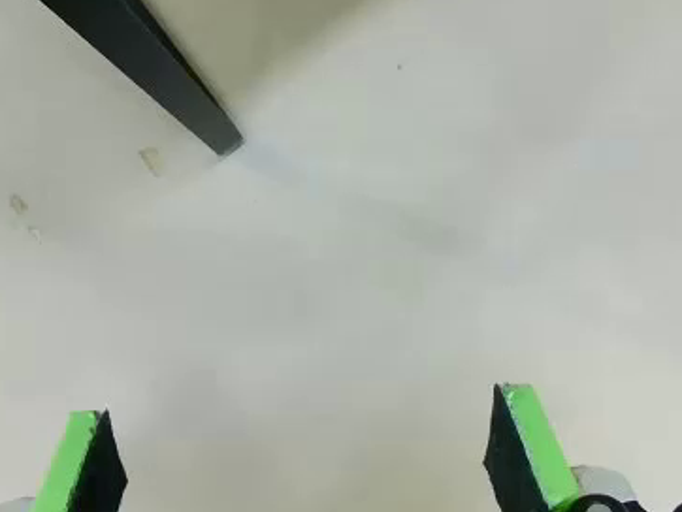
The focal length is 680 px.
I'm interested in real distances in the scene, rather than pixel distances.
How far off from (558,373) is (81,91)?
0.21 meters

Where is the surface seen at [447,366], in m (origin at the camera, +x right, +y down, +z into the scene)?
(0.038, 0.039, 0.239)

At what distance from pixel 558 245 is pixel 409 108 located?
0.241 ft

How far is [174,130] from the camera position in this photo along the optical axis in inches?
9.84

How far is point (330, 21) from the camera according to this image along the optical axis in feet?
0.82

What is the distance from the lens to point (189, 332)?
24.5 cm

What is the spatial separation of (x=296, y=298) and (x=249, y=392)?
3.8 cm

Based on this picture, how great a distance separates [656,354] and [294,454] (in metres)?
0.14

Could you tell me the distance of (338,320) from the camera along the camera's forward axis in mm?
242

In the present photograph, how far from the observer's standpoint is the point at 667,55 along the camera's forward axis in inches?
9.45

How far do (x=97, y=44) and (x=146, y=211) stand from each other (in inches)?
4.92

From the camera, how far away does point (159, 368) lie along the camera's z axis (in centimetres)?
24.5

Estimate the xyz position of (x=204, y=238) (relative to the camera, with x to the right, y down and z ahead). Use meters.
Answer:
(-0.050, -0.006, 0.247)

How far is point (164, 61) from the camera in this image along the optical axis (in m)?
0.15

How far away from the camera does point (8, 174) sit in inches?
9.98

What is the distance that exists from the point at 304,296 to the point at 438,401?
61 mm

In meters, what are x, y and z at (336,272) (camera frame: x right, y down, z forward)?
(-0.001, 0.006, 0.243)

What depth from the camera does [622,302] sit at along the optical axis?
0.24 m
